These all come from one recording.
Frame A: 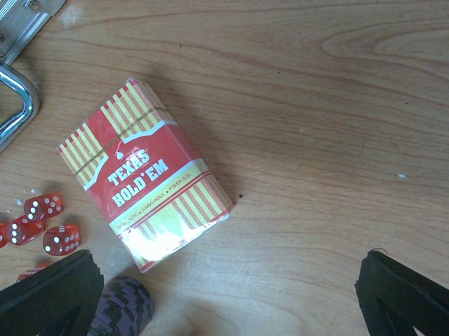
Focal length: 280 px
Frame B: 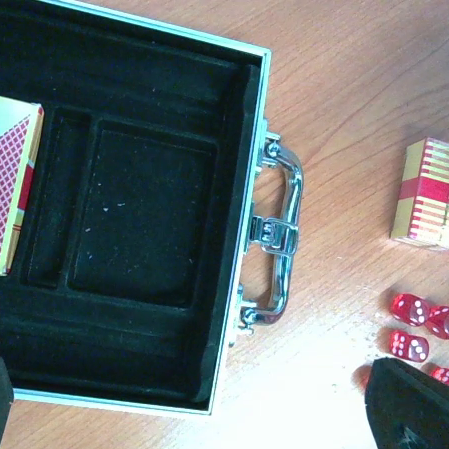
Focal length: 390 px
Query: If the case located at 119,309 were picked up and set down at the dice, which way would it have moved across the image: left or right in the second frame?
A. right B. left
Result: A
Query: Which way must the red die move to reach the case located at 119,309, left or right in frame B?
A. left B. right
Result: A
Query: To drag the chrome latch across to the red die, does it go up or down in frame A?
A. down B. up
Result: A
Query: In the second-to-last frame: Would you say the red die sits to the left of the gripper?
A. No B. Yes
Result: B
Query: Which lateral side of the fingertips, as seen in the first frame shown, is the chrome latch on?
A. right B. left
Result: B
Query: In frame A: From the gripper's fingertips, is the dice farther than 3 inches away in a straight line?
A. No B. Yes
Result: B
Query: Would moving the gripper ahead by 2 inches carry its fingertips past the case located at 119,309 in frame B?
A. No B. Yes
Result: A
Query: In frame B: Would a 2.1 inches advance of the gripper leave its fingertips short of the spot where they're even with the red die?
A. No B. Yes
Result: B
